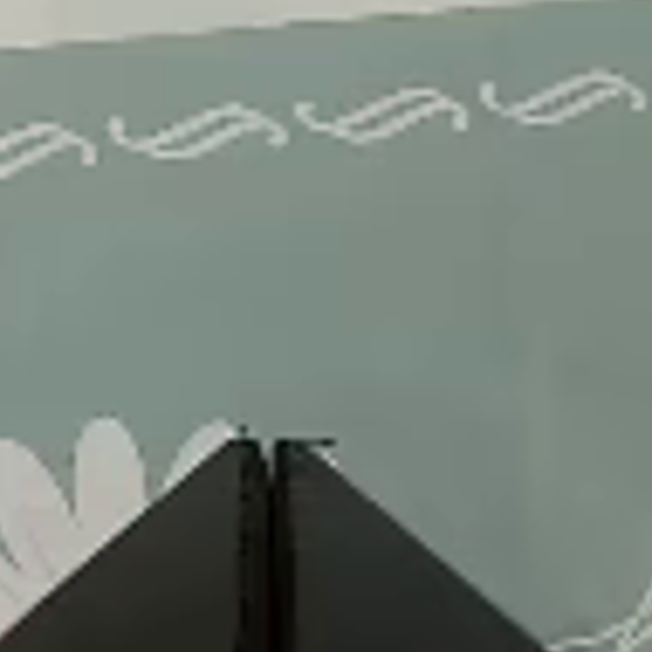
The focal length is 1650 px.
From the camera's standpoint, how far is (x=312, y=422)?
321 millimetres

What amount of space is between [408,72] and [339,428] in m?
0.071

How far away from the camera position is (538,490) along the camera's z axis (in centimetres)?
33.4

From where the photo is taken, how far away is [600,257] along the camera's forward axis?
321 millimetres

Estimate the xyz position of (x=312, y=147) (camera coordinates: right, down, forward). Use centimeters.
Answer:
(-0.3, -3.3, 30.5)

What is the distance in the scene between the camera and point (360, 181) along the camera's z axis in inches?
12.14

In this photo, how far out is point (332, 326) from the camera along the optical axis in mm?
316

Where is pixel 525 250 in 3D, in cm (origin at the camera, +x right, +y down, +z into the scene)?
(3.8, -1.5, 31.8)

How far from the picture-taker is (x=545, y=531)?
1.105ft

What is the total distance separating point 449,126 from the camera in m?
0.308

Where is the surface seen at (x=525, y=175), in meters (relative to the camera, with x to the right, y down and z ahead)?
(0.038, -0.029, 0.313)

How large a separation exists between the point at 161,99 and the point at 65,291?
40 mm

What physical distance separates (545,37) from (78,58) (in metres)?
0.086

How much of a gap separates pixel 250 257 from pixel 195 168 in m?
0.020

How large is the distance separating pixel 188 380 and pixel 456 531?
0.063 meters

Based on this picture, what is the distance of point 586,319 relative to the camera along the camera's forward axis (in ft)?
1.063

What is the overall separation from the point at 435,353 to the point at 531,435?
27 millimetres

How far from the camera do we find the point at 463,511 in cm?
33.2
